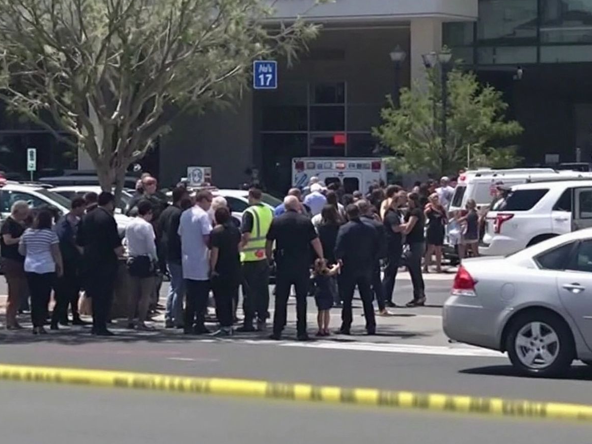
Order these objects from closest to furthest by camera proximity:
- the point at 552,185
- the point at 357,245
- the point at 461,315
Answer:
the point at 461,315 < the point at 357,245 < the point at 552,185

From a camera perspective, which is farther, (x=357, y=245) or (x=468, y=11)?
(x=468, y=11)

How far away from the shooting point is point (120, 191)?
66.1 ft

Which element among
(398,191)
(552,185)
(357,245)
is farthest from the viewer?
(552,185)

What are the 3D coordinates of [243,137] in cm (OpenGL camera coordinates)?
(-211, 339, -5460)

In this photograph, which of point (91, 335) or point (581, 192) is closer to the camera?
point (91, 335)

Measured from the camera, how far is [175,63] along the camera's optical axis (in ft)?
61.0

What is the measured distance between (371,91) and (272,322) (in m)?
35.3

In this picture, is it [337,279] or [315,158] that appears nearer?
[337,279]

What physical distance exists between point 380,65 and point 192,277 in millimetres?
35924

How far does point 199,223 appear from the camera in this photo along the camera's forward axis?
16.9 meters

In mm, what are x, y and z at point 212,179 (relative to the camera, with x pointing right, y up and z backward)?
(-3347, 1699, -54568)

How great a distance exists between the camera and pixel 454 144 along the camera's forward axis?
122 feet

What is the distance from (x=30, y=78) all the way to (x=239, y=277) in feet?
15.1

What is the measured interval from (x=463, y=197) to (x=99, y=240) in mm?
13085

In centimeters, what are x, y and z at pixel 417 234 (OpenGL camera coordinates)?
(183, -19, -2042)

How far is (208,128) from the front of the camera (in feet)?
180

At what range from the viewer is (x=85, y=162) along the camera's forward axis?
154ft

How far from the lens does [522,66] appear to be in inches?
1759

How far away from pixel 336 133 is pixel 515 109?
311 inches

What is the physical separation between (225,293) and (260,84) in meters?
7.72

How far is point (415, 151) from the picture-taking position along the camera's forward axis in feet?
121

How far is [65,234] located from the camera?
58.2 feet
